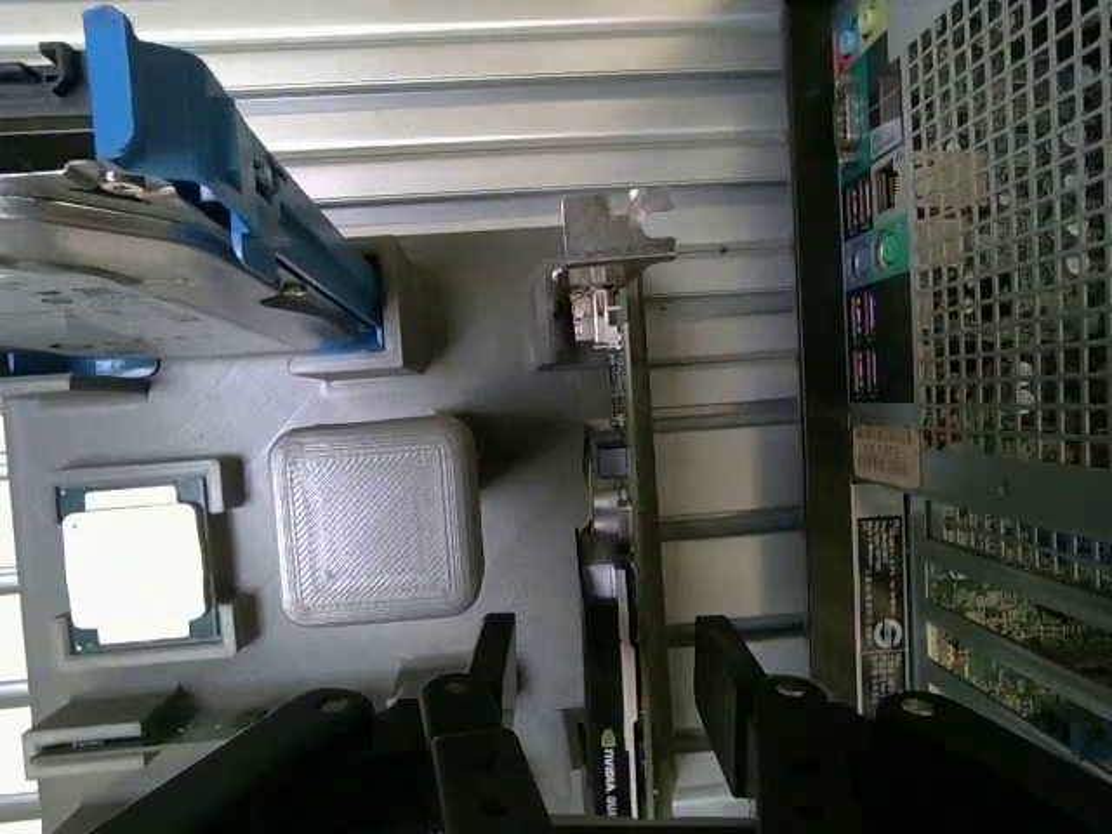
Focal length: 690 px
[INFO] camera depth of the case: 154 mm
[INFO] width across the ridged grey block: 28 mm
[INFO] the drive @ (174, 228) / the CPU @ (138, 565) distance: 156 mm
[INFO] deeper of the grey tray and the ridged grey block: the grey tray
